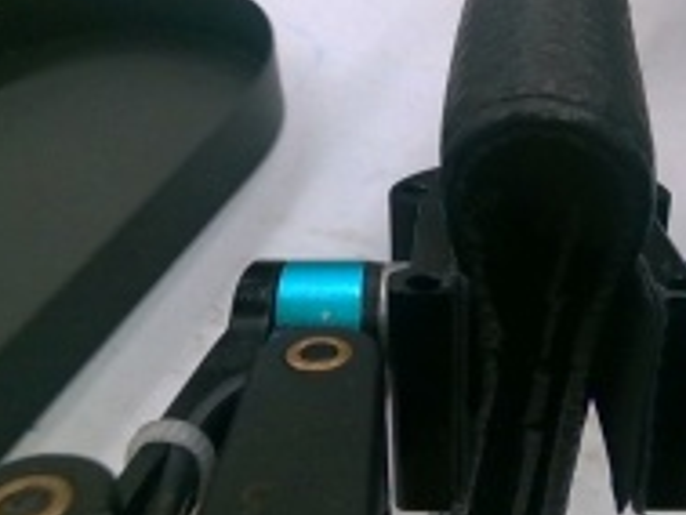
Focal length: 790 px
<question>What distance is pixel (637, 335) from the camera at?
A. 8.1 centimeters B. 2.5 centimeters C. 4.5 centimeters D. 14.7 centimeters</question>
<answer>A.</answer>
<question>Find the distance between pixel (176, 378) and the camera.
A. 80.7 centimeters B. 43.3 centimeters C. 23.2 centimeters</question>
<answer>C.</answer>
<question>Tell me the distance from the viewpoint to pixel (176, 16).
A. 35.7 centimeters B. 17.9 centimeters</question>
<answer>A.</answer>
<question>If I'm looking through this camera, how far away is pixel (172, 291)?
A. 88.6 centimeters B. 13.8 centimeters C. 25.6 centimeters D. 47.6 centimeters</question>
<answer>C.</answer>
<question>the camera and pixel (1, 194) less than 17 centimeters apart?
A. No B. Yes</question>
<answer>A.</answer>
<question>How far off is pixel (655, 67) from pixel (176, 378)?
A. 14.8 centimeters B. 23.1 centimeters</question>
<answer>B.</answer>
